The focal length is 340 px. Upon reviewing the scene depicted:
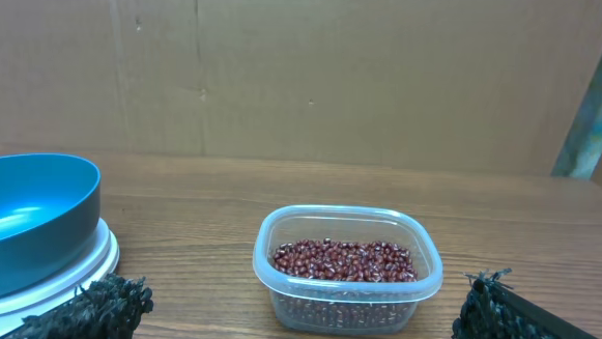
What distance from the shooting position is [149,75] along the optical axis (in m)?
0.581

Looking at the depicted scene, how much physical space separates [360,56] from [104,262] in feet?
1.504

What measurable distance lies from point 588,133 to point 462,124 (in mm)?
225

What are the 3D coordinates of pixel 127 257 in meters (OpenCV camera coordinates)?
(-0.191, 0.097, 0.372)

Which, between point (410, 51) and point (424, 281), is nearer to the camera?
point (424, 281)

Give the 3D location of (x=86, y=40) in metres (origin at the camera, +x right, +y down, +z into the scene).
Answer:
(-0.357, -0.214, 0.562)

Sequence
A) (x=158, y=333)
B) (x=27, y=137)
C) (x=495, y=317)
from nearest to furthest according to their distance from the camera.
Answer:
(x=495, y=317), (x=158, y=333), (x=27, y=137)

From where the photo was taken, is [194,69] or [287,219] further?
[194,69]

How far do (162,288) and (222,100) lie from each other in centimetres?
35.3

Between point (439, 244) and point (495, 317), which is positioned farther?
point (439, 244)

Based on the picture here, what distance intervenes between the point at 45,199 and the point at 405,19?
0.543 m

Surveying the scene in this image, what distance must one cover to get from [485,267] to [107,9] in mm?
658

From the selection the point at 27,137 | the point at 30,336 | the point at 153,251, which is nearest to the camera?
the point at 30,336

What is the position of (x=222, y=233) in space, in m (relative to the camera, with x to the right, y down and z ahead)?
(-0.098, 0.080, 0.420)

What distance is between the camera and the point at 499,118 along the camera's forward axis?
1.909ft

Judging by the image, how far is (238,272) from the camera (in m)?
0.359

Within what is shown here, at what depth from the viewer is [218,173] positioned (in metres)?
0.574

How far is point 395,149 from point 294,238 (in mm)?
340

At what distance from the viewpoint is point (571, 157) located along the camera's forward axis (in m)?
0.606

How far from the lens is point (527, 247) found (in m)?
0.415

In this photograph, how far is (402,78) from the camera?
1.847ft

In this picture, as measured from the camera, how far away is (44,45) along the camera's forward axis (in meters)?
0.568

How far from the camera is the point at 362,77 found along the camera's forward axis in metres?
0.565
